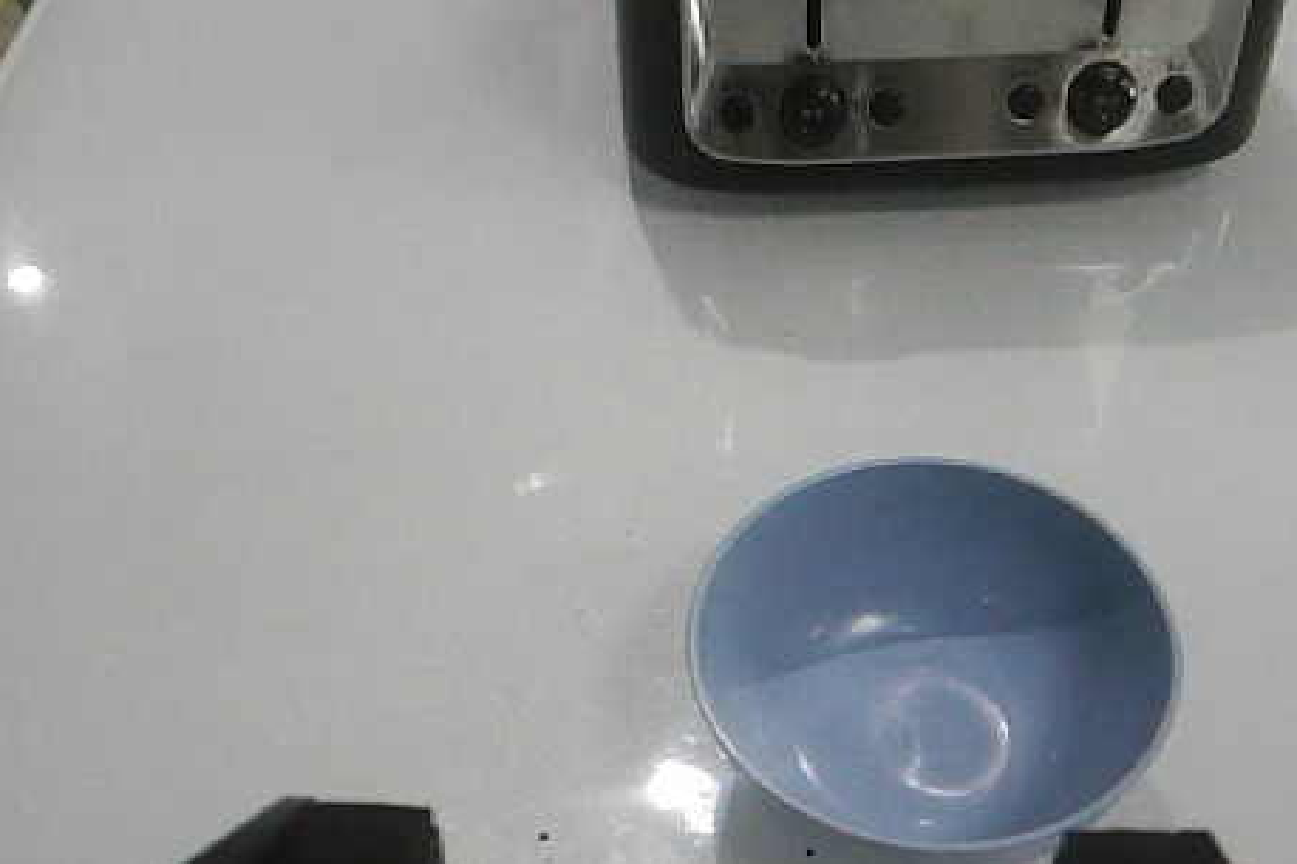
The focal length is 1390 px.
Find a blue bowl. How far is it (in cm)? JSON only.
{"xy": [935, 655], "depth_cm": 43.6}
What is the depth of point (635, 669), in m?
0.443
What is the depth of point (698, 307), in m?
0.552
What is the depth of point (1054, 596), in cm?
42.3
